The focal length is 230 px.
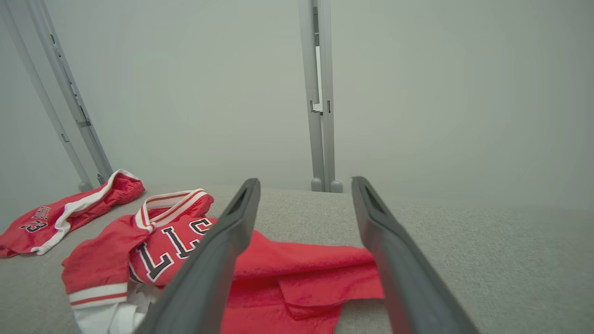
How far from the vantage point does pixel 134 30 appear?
754 mm

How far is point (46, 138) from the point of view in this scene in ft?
2.81

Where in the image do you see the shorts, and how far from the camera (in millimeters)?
[69, 208], 418 millimeters

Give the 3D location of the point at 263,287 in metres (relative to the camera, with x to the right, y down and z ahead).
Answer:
(-0.037, 0.131, 0.246)

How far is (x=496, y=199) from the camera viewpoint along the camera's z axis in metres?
0.64

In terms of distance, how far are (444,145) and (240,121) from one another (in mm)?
632

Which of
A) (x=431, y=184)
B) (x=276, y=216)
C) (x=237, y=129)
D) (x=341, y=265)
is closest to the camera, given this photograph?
(x=341, y=265)

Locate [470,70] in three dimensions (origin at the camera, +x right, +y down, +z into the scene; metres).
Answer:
(0.421, -0.233, 0.544)

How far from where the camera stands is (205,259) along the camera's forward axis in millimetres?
68

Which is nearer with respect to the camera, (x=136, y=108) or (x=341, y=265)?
(x=341, y=265)

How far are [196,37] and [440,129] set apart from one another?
770 millimetres

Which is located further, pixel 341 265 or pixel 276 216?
pixel 276 216

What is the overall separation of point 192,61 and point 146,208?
0.61 metres

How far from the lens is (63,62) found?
2.918 feet

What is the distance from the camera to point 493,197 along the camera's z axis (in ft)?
2.11

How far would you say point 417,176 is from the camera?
68.4 centimetres

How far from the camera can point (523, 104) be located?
0.54 meters

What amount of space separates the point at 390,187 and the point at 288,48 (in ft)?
1.70

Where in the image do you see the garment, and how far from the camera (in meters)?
(297, 274), 0.240 meters
